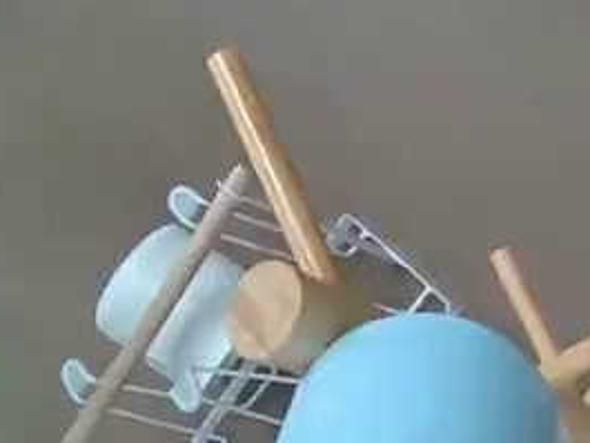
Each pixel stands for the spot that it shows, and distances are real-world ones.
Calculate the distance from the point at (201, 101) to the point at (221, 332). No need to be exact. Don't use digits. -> thirty-six centimetres
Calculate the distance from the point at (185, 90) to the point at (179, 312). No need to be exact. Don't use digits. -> thirty-seven centimetres
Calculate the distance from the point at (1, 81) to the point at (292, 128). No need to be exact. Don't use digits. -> fifty-two centimetres
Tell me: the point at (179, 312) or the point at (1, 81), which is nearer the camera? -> the point at (179, 312)
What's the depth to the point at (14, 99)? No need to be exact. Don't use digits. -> one hundred ten centimetres
